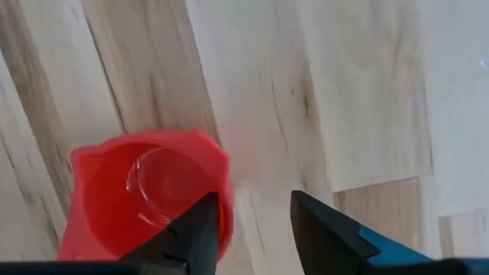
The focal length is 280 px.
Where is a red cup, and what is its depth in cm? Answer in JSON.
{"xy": [146, 174], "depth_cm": 12.9}
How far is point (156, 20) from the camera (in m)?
0.118
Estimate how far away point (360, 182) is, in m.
0.125
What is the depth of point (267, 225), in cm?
13.4
